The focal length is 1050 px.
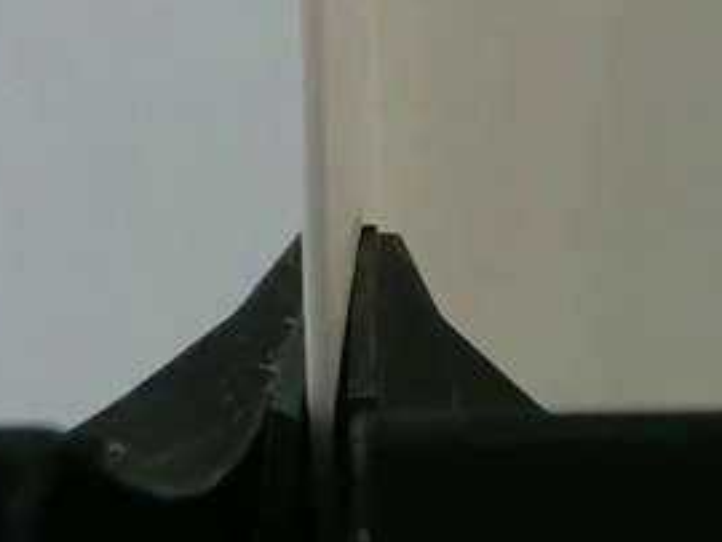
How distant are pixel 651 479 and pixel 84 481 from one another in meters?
0.022

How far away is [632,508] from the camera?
3.4 centimetres

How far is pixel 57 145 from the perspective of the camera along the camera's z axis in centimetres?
45.6

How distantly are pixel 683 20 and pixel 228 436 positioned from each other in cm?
13.4

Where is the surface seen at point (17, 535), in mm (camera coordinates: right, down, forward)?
(-12, 9, 39)

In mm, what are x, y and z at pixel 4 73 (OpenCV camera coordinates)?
(-150, -83, 437)

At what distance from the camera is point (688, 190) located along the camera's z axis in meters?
0.199

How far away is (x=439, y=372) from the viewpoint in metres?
0.094

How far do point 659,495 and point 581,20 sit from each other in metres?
0.162

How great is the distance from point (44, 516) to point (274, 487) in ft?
0.137

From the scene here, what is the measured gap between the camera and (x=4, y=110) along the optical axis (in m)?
0.446

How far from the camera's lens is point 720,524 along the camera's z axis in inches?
1.31

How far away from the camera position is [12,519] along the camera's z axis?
0.125ft

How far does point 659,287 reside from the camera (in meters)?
0.211

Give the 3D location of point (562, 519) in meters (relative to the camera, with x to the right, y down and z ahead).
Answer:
(0.006, 0.008, 0.034)

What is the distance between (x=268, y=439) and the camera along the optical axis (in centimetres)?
8.2
